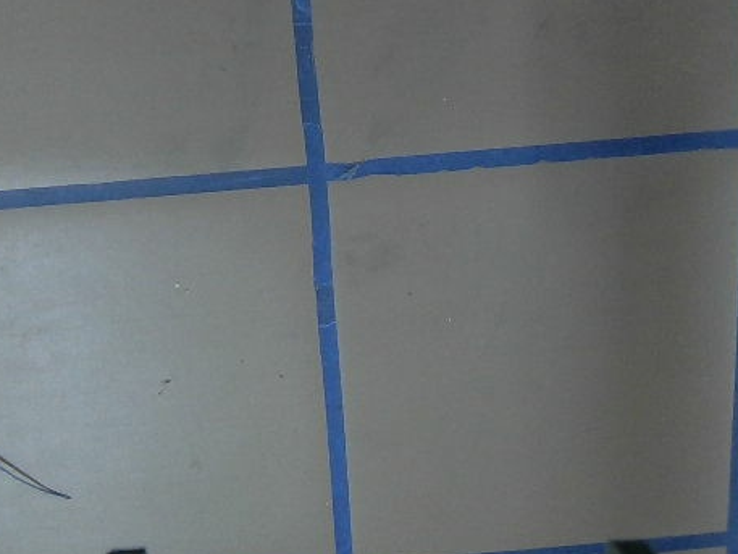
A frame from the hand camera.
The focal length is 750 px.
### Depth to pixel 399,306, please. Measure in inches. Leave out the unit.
17

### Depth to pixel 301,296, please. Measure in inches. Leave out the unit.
16

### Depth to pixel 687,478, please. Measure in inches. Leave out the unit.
18

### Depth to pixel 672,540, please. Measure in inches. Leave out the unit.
18

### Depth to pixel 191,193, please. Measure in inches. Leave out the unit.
16

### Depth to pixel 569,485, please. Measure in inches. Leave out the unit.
18

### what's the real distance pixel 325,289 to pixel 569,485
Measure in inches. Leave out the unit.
7

